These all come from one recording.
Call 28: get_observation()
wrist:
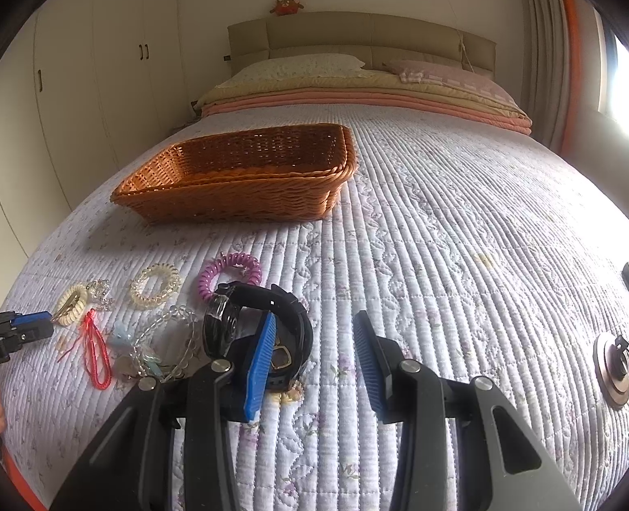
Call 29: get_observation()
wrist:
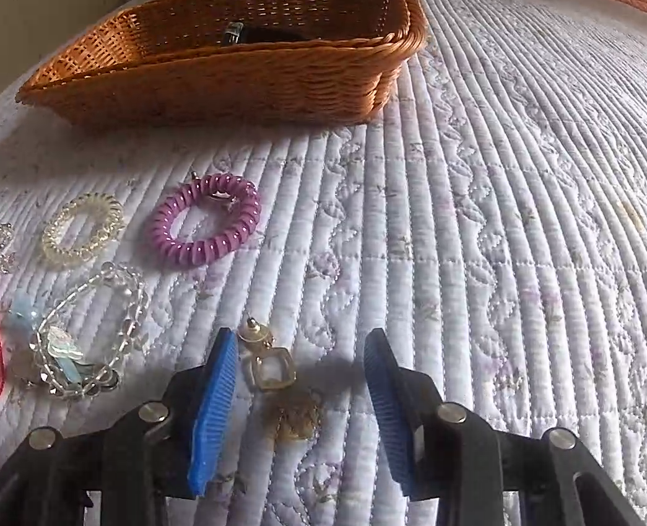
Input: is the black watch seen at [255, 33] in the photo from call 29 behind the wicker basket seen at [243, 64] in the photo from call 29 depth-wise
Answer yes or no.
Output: Yes.
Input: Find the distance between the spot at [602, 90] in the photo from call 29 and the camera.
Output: 25.7 cm.
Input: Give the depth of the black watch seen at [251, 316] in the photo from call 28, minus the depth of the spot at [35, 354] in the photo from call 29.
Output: 4.5 cm.
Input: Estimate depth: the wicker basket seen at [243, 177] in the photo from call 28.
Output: 20.4 cm.
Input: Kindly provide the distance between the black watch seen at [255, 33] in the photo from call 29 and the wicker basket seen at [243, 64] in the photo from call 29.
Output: 8.1 cm.
